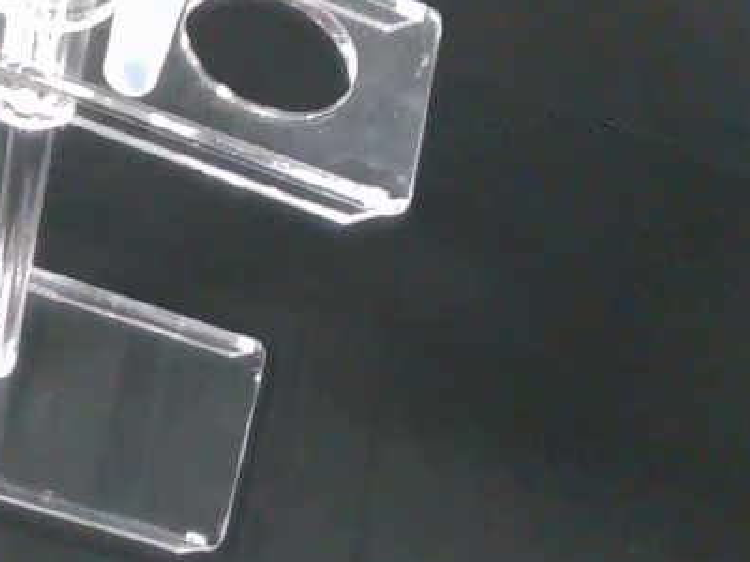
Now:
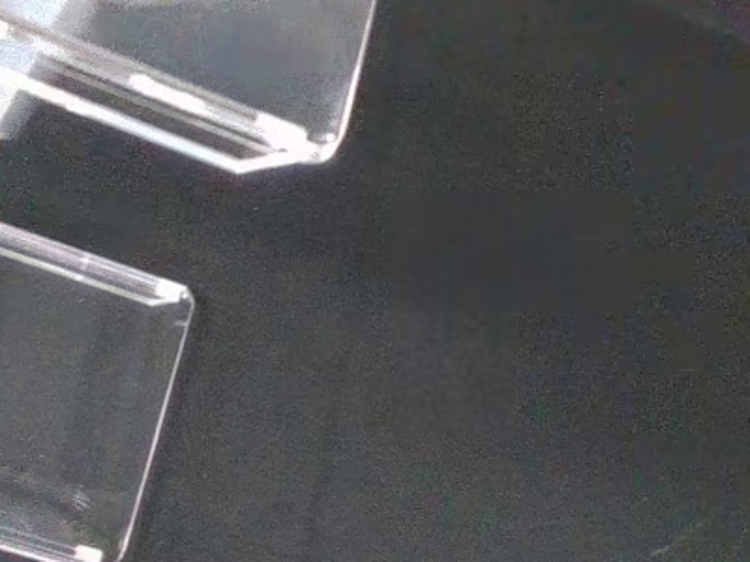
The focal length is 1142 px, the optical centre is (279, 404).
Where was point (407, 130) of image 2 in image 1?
[421, 227]
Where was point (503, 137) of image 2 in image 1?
[497, 233]
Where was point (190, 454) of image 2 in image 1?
[266, 469]
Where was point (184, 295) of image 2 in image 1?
[258, 347]
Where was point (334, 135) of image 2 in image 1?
[405, 199]
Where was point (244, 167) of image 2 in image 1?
[350, 220]
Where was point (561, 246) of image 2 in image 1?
[547, 315]
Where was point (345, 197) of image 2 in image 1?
[376, 278]
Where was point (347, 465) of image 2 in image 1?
[387, 479]
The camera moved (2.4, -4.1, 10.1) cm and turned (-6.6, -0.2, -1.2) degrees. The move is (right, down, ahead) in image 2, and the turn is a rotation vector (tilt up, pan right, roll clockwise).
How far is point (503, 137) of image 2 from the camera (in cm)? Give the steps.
In image 1: (497, 233)
Lens distortion: small
With the camera's turn undone = (497, 233) rotated by (6.6, 0.2, 1.2) degrees = (511, 100)
Shift in y = 100 - 137 = -37 px
Pixels from centre = 100 - 404 = -304 px
Depth = (focal length * move down - pixels from centre * move ahead) / shift = (1142 * (-4.1) - (-304) * 10.1) / (-37) = (-4682.2 - (-3070.4)) / (-37) = -1611.8 / (-37) = 43.6 cm
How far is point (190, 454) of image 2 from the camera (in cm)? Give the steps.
In image 1: (266, 469)
Lens distortion: small
With the camera's turn undone = (266, 469) rotated by (6.6, 0.2, 1.2) degrees = (270, 337)
Shift in y = 337 - 454 = -117 px
Pixels from centre = 337 - 404 = -67 px
Depth = (focal length * move down - pixels from centre * move ahead) / shift = (1142 * (-4.1) - (-67) * 10.1) / (-117) = (-4682.2 - (-676.7)) / (-117) = -4005.5 / (-117) = 34.2 cm
